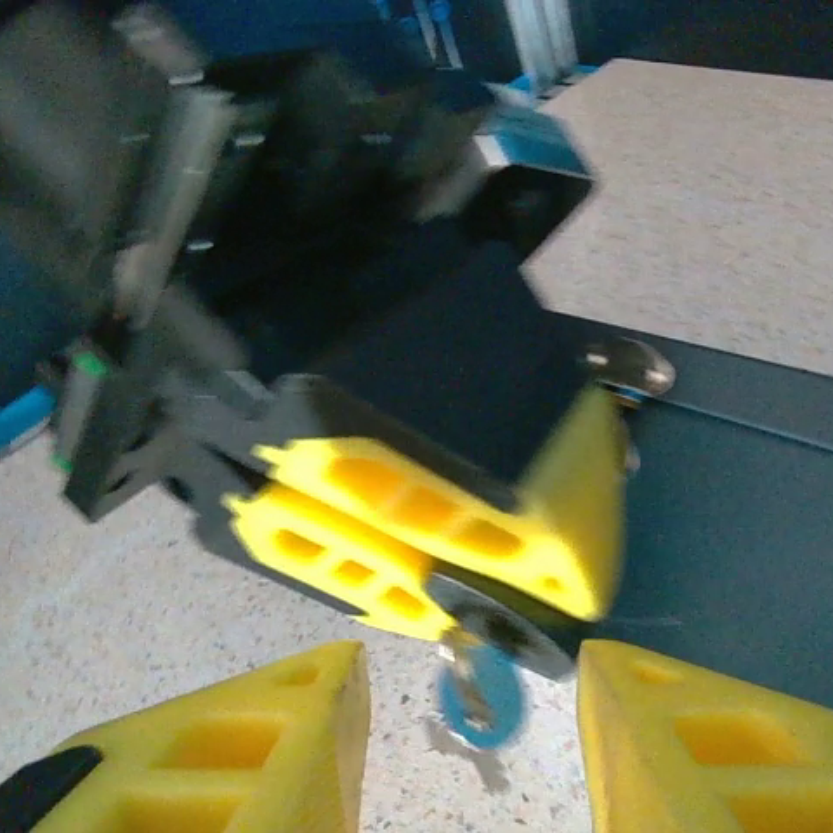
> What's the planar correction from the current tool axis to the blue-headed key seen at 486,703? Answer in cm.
The sideways and vertical offset from the gripper's axis to the blue-headed key seen at 486,703 is 0.3 cm to the right and 2.5 cm down.
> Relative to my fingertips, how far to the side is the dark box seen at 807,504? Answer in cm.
The left/right gap between the gripper fingers and the dark box seen at 807,504 measures 6.7 cm to the right.
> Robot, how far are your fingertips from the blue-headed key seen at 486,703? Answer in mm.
The gap between the jaw tips and the blue-headed key seen at 486,703 is about 31 mm.
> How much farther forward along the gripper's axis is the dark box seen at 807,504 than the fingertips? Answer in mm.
The axial distance from the jaws to the dark box seen at 807,504 is 46 mm.
